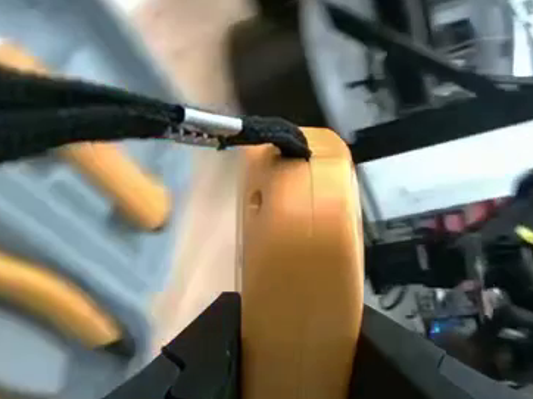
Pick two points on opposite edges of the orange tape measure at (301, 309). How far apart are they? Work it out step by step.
Real span ~ 2.0 cm
Opposite edges: (240, 309), (362, 309)
Apparent span = 362 - 240 = 122 px
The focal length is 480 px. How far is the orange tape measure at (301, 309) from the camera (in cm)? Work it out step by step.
Distance from the camera = focal length * real span / apparent span = 480 * 2.0 / 122 = 7.9 cm
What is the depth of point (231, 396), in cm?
7.9
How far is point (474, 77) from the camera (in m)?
0.521
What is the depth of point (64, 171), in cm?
19.2
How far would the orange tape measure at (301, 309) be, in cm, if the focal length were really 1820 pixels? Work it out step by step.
Distance from the camera = focal length * real span / apparent span = 1820 * 2.0 / 122 = 29.8 cm
